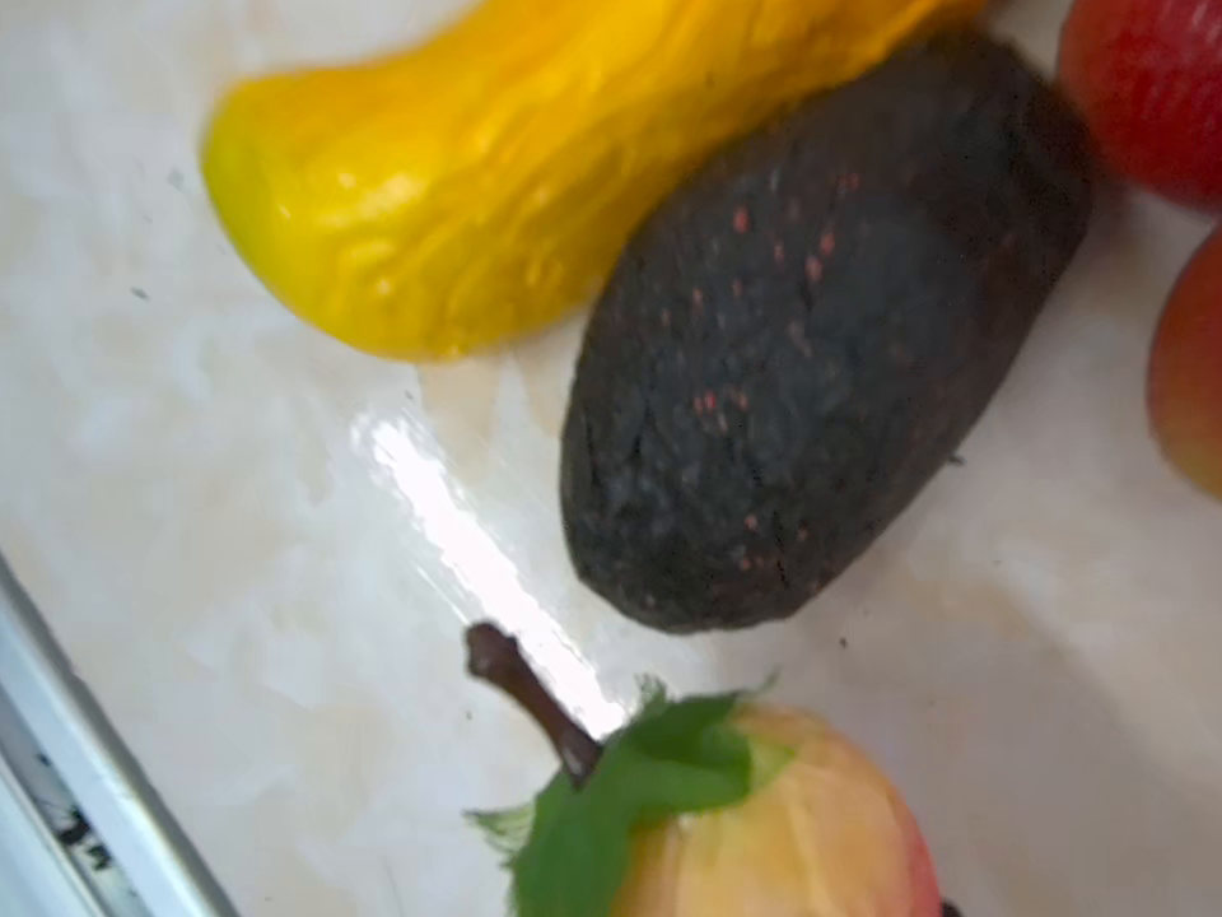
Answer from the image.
[request] Determine the physical width of the dark avocado. (in centimetres) Roughly is fine.
[reply] 5 cm
[request] Tell me how long the dark avocado is, end to end. (in centimetres) Roughly is fine.
[reply] 9 cm
[request] Where along the depth axis is the strawberry at (1206,19), counting from the camera (centimetres)? Roughly is fine.
[reply] 10 cm
[request] how far is the strawberry at (1206,19) from the dark avocado at (824,296) in real life
(in centimetres) Roughly is fine.
[reply] 6 cm
